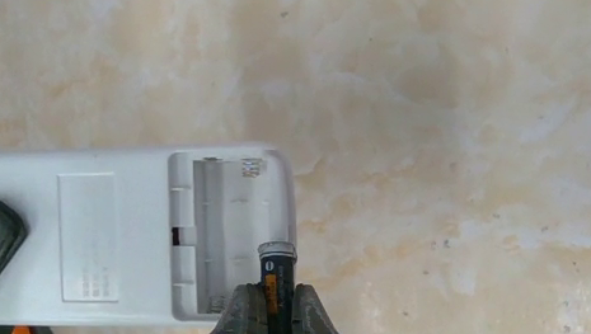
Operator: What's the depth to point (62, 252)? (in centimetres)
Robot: 15.9 centimetres
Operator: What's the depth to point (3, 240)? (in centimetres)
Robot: 15.4 centimetres
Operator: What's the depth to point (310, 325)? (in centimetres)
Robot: 10.7 centimetres
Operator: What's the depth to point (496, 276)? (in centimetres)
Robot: 26.2 centimetres
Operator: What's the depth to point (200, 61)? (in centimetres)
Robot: 35.4 centimetres
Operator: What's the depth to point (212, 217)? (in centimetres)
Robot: 16.1 centimetres
